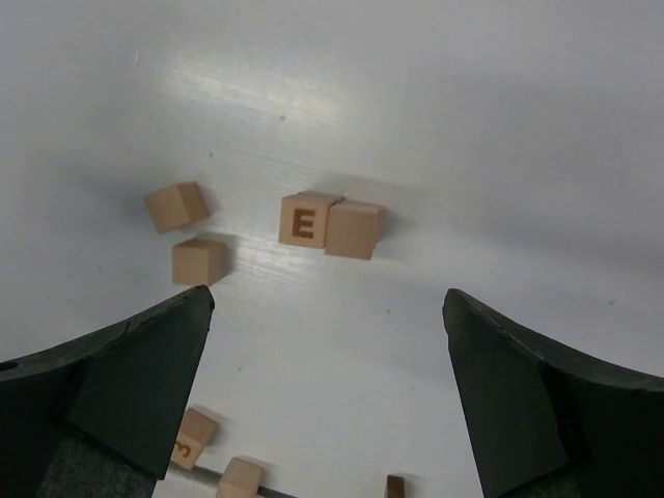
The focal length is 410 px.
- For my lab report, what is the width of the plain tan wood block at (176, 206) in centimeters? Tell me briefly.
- About 4 centimetres.
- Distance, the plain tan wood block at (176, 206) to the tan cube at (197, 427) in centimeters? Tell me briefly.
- I'd say 19 centimetres.
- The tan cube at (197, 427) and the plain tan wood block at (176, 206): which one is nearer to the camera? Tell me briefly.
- the plain tan wood block
